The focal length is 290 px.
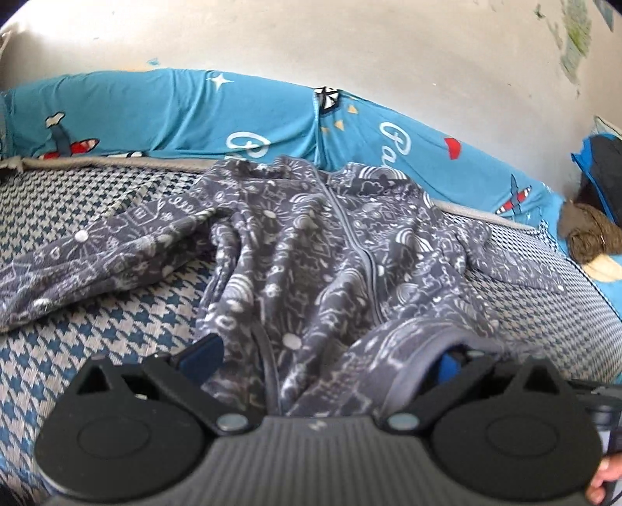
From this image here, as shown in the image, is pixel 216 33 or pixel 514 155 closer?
pixel 216 33

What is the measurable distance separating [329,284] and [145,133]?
409mm

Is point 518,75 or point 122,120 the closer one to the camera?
point 122,120

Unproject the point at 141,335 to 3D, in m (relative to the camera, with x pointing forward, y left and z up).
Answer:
(0.184, 0.131, -0.050)

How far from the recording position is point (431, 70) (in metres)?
0.552

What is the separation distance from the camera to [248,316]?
0.655 feet

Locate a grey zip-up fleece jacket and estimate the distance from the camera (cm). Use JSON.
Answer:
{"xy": [342, 249], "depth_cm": 32.5}

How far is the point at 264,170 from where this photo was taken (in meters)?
0.397

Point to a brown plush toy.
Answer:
[591,233]

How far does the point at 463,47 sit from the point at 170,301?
84.1 centimetres

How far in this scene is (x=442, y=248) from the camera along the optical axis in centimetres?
37.6

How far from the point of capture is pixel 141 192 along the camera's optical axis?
32.6cm

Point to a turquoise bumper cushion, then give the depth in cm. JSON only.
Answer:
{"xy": [163, 113], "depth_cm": 39.1}

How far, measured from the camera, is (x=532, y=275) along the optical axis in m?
0.456

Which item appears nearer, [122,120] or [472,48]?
[122,120]

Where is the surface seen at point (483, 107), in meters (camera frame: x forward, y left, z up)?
(0.634, -0.471, 0.455)

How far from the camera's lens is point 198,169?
416mm

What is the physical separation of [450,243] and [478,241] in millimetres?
115

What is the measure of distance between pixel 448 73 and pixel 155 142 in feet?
2.258

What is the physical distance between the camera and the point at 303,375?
17.8 centimetres
